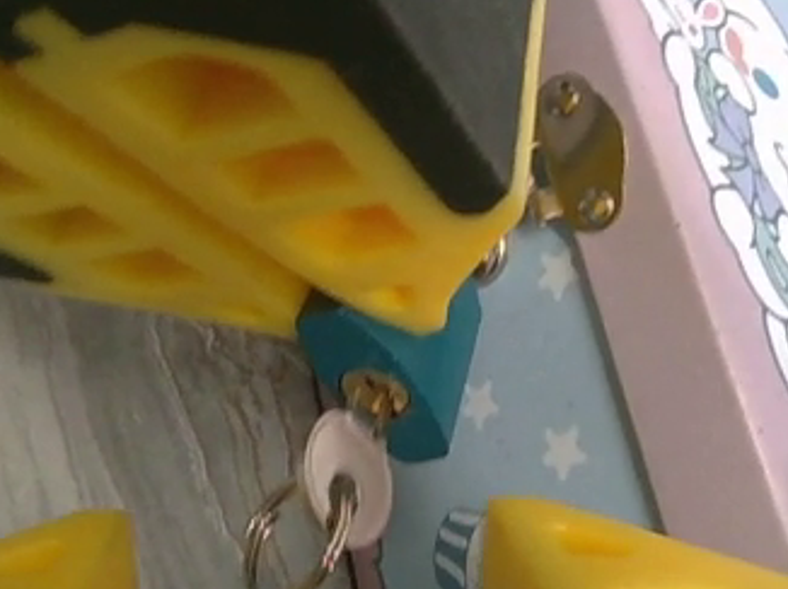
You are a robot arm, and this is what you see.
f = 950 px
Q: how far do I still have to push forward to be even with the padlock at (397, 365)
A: about 2.1 centimeters
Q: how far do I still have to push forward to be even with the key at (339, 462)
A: about 2.9 centimeters
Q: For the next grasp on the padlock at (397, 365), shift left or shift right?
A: right
